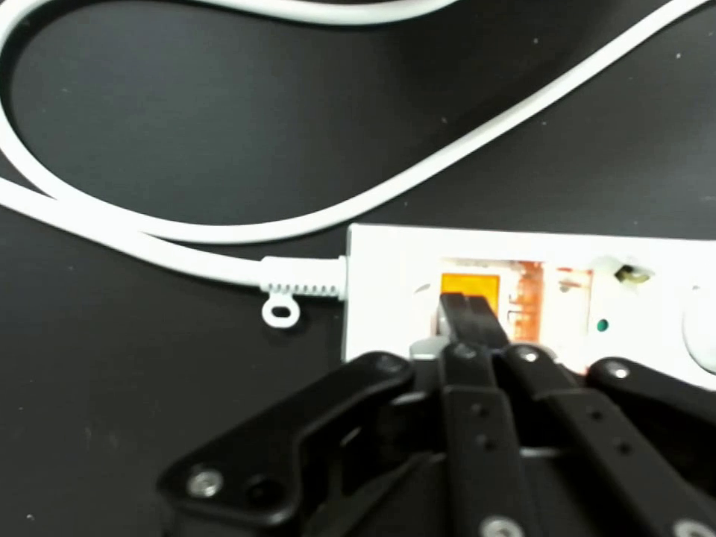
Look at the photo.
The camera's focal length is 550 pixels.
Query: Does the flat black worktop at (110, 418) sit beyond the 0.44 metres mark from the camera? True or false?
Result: False.
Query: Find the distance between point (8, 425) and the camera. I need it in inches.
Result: Its depth is about 8.1 inches.
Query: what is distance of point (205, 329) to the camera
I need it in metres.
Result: About 0.206 metres.
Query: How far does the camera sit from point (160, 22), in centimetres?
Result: Somewhere near 19.8 centimetres.
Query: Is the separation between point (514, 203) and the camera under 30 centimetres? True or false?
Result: True.
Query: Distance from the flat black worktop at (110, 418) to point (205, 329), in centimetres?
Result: Around 4.9 centimetres.
